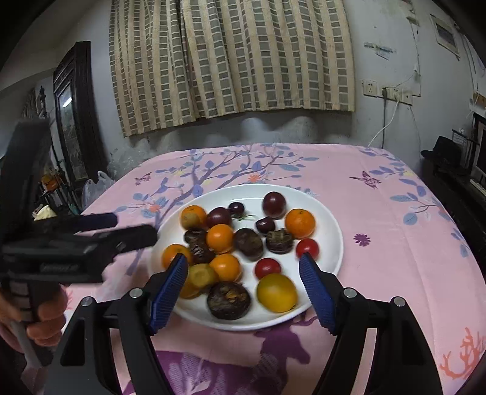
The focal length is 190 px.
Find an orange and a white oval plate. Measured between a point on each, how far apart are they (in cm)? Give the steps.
Orange: pixel (299, 221), depth ≈ 23.7 cm
White oval plate: pixel (328, 235), depth ≈ 22.1 cm
Offset in the image plane ≈ 3.9 cm
Depth offset = 23.7 - 22.1 = 1.6 cm
Straight-line distance = √(offset in the image plane² + depth offset²) = √(3.9² + 1.6²) = 4.2 cm
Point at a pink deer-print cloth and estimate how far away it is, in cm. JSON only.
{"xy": [382, 204], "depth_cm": 27.4}
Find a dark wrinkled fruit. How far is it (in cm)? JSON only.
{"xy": [228, 299], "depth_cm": 15.8}
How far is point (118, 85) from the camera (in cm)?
83.9
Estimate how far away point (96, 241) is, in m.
0.08
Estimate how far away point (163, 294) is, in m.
0.08
